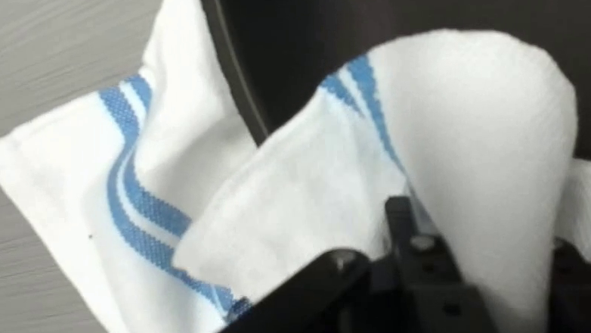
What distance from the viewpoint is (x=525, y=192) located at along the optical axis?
0.397ft

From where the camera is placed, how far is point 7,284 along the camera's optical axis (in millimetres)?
400

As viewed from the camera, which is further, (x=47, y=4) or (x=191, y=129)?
(x=47, y=4)

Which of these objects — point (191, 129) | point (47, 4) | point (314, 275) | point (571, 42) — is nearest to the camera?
point (314, 275)

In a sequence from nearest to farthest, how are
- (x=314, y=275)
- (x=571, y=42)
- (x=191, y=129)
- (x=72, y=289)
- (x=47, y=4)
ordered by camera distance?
(x=314, y=275), (x=571, y=42), (x=191, y=129), (x=47, y=4), (x=72, y=289)

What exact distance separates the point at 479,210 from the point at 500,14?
0.340 feet

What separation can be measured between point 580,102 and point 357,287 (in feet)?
0.445

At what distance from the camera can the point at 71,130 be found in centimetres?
30.1

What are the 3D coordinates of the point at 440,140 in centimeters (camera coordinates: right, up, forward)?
(3.6, 0.6, 13.3)

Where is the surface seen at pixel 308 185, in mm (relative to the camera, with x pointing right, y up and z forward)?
(4, -6, 178)

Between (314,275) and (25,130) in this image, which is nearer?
(314,275)

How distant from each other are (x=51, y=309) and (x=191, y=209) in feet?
0.593

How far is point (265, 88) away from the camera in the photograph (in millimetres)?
205

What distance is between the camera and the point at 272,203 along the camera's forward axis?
182 mm

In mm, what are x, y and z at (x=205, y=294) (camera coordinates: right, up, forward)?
(-45, -65, 286)

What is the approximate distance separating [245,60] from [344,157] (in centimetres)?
5.6

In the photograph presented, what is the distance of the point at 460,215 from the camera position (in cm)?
12.6

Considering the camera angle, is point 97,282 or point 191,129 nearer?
point 191,129

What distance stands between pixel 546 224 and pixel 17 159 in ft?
0.942

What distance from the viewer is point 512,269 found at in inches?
4.64

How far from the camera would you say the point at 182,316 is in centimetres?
29.3

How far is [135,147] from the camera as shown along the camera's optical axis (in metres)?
0.278

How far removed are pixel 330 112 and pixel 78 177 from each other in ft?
0.609
